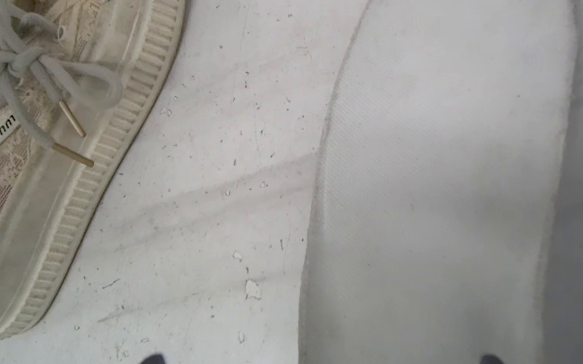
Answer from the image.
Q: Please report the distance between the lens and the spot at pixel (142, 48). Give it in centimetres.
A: Roughly 22.0 centimetres
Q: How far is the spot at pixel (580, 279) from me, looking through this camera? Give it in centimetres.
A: Roughly 12.7 centimetres
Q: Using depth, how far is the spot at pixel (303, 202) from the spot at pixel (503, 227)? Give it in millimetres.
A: Roughly 79 millimetres
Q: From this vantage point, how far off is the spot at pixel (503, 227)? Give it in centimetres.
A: Roughly 13.8 centimetres
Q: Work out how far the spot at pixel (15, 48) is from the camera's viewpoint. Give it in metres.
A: Roughly 0.206 metres
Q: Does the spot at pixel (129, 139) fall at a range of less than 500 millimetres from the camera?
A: Yes
